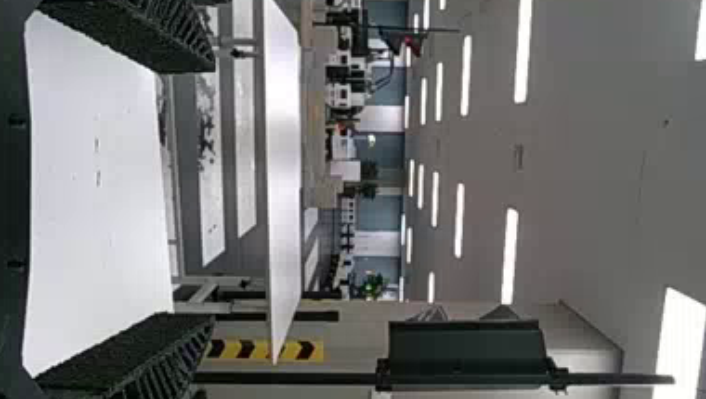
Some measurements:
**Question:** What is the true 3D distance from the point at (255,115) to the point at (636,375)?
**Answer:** Around 3.389 metres.

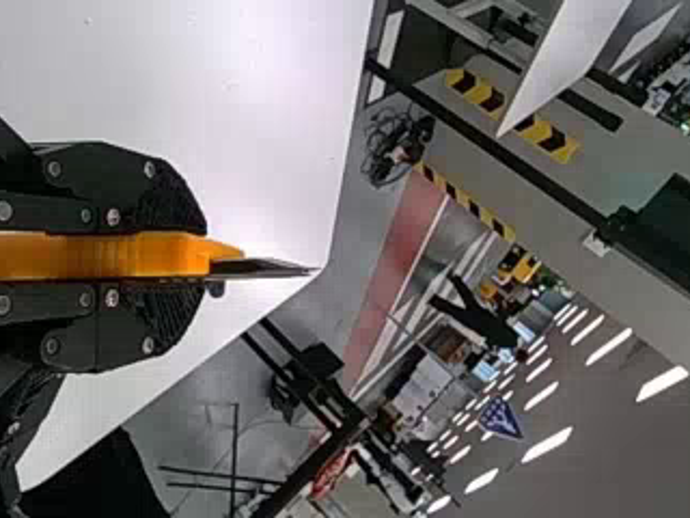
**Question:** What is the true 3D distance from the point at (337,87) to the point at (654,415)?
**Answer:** Around 5.460 metres.

